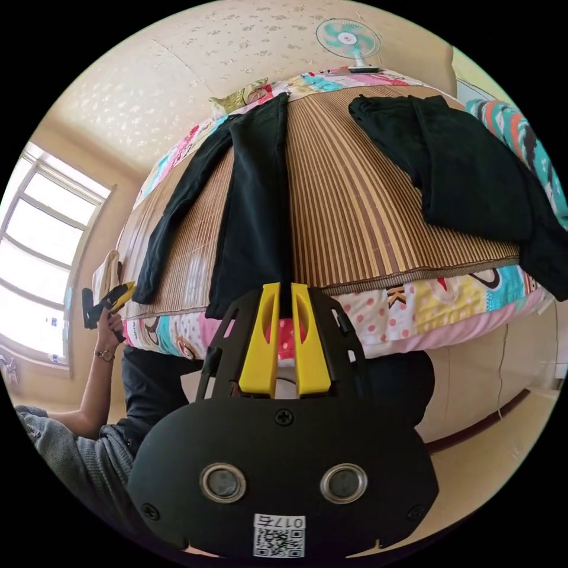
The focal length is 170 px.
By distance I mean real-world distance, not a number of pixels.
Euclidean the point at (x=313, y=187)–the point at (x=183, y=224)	357 mm
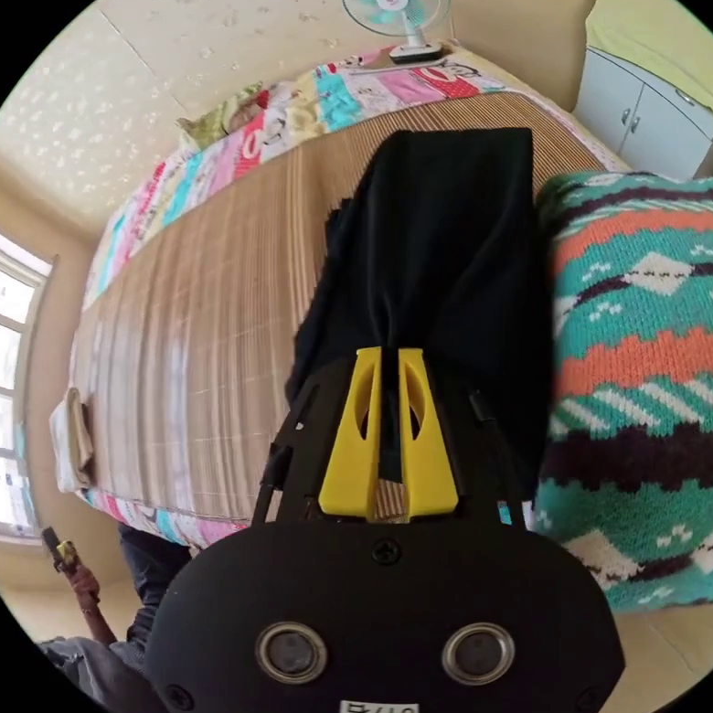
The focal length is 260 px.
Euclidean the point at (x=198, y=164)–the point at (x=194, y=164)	41 mm
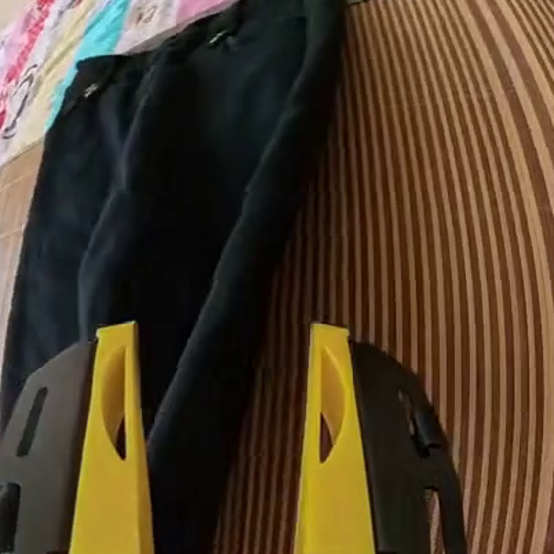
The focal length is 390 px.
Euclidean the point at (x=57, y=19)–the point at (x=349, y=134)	901 mm
